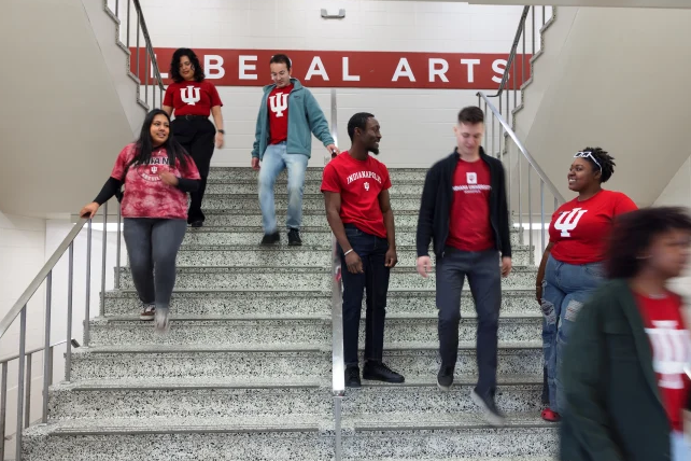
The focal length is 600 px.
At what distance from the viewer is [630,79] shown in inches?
169

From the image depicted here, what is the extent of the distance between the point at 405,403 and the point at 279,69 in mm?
2386

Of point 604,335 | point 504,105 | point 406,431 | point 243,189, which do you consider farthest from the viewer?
point 504,105

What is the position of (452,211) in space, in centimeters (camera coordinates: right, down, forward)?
(47, -8, 264)

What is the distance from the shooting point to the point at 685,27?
393cm

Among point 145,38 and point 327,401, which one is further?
point 145,38

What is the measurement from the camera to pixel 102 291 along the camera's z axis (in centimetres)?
345

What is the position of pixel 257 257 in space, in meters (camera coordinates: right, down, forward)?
(-0.57, 0.18, 3.95)

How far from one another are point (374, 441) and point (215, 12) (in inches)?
214

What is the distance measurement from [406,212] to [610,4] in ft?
6.35

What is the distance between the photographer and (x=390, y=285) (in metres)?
3.78

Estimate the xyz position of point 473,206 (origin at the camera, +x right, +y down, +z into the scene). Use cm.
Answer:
(56, -11, 263)

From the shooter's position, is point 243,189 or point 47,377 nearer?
point 47,377

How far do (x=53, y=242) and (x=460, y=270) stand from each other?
17.3 ft

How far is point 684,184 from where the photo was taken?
16.3ft

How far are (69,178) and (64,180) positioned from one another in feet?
0.20

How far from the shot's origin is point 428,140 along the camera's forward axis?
22.2ft

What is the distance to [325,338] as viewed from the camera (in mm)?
3316

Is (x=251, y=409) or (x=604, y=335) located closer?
(x=604, y=335)

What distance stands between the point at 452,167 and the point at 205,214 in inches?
91.4

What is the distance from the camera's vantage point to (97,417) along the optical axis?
2830 mm

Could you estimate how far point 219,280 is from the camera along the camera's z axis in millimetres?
3772

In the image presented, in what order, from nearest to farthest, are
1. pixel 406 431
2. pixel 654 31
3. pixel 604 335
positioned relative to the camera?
pixel 604 335, pixel 406 431, pixel 654 31
